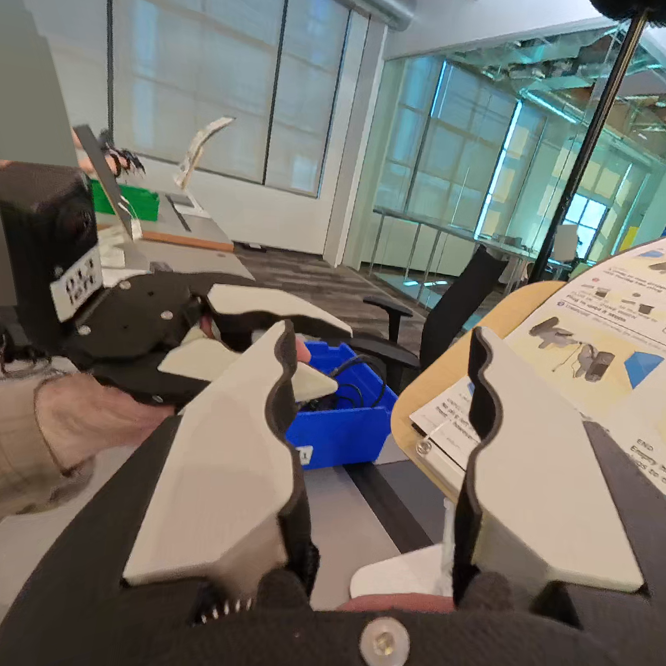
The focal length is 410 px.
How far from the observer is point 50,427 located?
0.950 ft

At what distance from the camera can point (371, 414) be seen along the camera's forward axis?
20.41 inches

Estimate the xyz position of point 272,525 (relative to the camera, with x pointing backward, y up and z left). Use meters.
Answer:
(-0.067, -0.033, 0.010)

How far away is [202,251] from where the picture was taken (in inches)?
71.50

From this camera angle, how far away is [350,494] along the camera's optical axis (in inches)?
19.83

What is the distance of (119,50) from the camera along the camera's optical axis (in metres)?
4.35

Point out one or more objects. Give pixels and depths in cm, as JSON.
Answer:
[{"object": "blue bin", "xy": [344, 433], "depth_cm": 51.8}]

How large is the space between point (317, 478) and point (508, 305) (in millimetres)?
321

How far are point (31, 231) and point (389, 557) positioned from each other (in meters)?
0.41

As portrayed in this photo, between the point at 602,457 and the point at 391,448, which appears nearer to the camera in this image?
the point at 602,457

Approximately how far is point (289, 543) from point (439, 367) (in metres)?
0.34

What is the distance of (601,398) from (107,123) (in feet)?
17.16

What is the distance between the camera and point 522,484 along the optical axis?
69 mm

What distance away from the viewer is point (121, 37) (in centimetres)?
431.9

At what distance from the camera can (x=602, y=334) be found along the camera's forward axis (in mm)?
325

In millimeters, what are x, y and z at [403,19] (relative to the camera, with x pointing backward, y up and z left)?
(-4436, 3163, -784)
